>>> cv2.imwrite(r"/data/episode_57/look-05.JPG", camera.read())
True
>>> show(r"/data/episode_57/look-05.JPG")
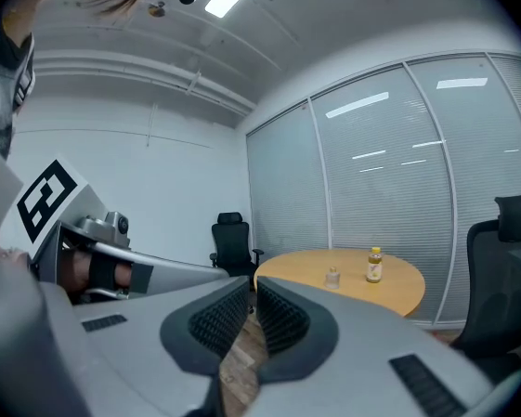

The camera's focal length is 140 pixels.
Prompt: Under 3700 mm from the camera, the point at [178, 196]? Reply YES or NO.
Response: YES

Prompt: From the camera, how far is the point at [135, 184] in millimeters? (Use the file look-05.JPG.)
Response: 1216 mm

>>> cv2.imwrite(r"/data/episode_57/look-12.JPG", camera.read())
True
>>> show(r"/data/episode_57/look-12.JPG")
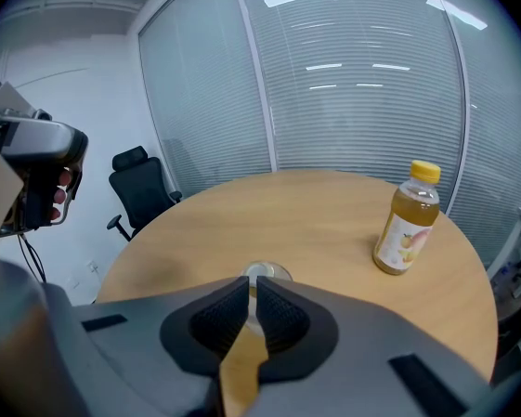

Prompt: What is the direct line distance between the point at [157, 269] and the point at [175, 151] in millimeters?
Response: 1137 mm

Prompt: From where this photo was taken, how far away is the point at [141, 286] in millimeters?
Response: 210 mm

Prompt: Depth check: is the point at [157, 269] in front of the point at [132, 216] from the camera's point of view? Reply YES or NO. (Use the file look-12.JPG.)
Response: YES

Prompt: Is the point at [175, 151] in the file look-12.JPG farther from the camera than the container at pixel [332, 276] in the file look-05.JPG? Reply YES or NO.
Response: YES

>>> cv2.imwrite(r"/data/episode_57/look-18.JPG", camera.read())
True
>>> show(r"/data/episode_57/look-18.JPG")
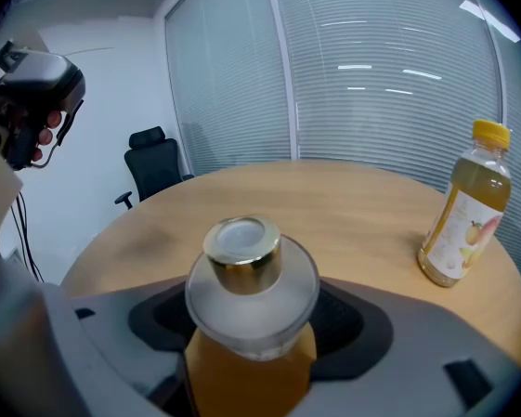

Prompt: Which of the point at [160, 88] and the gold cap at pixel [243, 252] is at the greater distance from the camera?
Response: The point at [160, 88]

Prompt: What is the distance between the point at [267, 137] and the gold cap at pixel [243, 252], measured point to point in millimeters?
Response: 812 mm

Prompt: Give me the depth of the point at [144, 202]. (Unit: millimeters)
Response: 379 mm

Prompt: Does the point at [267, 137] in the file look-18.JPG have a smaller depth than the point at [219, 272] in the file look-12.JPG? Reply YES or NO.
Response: NO

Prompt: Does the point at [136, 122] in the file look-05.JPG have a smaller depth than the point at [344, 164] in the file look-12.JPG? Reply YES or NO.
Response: NO

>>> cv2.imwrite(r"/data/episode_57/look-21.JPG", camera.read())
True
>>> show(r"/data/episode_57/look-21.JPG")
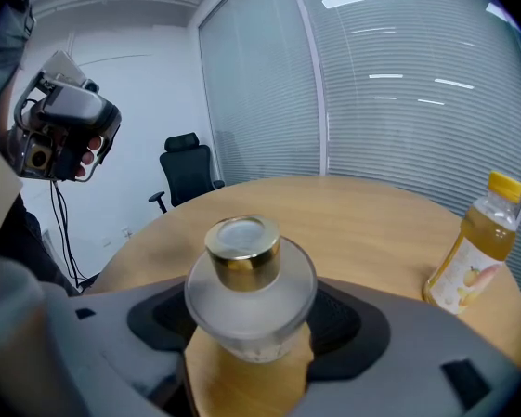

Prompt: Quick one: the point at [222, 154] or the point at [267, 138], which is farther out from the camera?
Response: The point at [222, 154]

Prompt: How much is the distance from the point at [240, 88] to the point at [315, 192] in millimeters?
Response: 940 mm

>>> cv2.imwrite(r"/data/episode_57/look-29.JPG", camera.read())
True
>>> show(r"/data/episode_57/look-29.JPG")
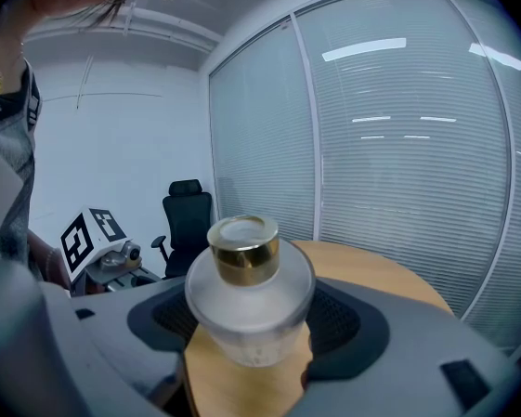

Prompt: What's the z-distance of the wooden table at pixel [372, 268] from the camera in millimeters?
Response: 491 mm

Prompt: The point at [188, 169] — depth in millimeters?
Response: 1417 mm

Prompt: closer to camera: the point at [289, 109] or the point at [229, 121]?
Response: The point at [289, 109]

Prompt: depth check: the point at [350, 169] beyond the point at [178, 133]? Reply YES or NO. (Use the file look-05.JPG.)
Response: NO

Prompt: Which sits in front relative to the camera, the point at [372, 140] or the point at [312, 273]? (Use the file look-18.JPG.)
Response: The point at [312, 273]

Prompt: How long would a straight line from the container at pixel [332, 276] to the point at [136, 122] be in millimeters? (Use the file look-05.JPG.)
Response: 2357 mm

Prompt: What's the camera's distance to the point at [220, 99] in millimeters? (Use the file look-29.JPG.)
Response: 1128 mm

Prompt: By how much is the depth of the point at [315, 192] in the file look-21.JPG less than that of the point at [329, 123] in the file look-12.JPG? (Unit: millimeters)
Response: 110 mm

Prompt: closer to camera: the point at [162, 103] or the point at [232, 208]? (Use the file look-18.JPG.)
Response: The point at [232, 208]

